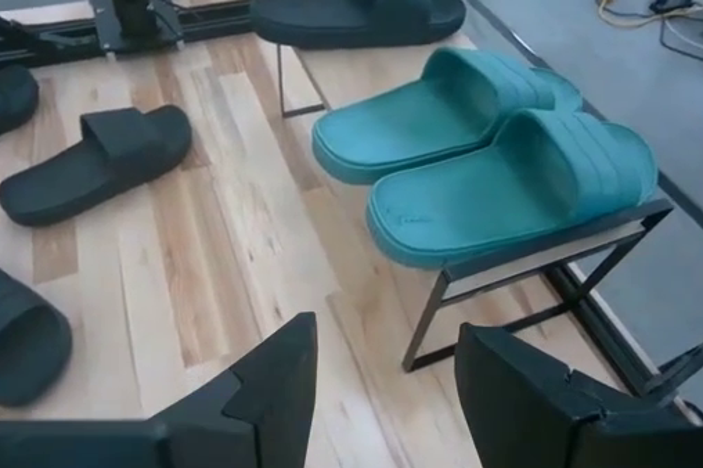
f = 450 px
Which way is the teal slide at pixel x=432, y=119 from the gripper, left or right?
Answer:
right
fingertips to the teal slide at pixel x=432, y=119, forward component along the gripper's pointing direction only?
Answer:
0.317 metres
